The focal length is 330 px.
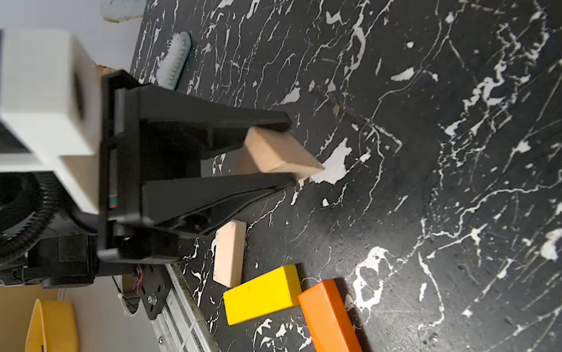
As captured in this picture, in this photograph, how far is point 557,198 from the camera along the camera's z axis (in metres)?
0.159

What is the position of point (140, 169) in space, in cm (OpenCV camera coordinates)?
(-7.1, -0.2, 17.0)

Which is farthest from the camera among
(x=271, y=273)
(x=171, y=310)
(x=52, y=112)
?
(x=171, y=310)

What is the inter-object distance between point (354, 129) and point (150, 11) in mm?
447

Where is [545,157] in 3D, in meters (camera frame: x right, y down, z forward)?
(0.128, -0.008, 0.165)

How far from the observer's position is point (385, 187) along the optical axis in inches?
8.80

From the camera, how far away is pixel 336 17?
272 millimetres

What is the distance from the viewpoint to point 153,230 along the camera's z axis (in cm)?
17.1

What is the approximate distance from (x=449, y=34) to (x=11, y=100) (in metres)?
0.215

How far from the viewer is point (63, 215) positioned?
0.607 feet

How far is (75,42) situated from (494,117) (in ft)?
0.637

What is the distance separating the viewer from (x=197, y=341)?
0.371 m

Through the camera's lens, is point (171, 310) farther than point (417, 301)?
Yes

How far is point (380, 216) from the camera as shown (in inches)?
8.80

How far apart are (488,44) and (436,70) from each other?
0.092ft

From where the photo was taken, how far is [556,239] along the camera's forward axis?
15.7cm

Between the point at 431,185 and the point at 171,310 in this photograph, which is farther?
the point at 171,310

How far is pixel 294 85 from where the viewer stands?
0.974 feet

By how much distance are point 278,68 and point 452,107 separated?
0.163 meters

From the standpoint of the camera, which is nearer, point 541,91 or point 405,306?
point 541,91

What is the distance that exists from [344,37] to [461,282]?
7.08 inches

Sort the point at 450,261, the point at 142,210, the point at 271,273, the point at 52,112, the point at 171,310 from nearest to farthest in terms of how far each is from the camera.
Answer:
1. the point at 52,112
2. the point at 142,210
3. the point at 450,261
4. the point at 271,273
5. the point at 171,310

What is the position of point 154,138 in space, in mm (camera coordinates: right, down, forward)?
(-69, -18, 185)
